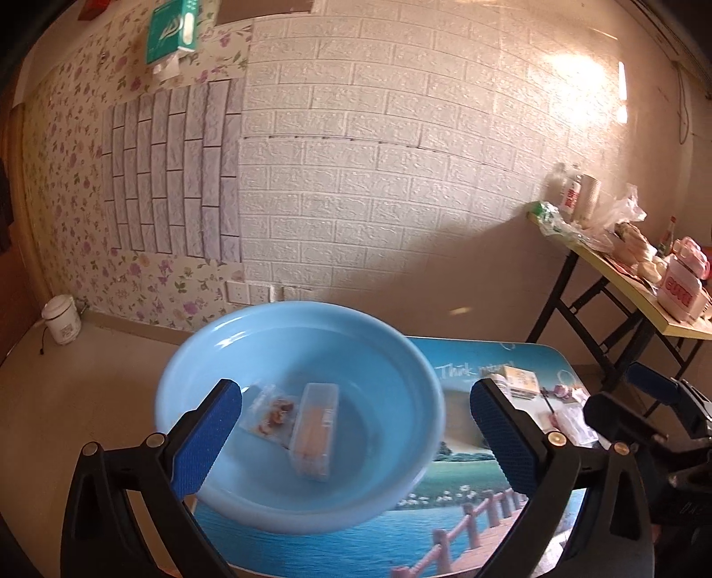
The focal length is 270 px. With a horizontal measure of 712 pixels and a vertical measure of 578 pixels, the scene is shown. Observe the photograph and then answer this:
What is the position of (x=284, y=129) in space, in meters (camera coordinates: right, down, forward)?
(-0.192, -0.468, 0.619)

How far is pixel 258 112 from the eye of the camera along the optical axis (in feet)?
1.923

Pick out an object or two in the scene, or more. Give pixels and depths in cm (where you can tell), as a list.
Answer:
- light blue basin (392, 356): 28.8 cm
- carton (521, 380): 34.5 cm
- rice cooker (62, 320)

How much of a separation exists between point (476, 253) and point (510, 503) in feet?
2.439

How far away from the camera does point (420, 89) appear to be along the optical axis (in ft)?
1.792

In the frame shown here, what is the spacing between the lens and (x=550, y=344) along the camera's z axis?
1022 mm

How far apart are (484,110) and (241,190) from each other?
742mm

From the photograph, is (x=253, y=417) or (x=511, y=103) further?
(x=511, y=103)

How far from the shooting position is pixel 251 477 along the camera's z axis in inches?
8.53

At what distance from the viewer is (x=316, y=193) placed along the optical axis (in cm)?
72.2

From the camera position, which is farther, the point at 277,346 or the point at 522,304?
the point at 522,304

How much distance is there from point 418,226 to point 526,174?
397 mm

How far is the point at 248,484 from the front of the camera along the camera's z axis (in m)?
0.208

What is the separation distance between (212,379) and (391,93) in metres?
0.741

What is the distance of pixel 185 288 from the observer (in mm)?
908

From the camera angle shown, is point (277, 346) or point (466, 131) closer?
point (277, 346)

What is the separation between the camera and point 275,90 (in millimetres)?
553

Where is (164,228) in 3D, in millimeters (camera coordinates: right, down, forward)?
(-673, -258, 771)
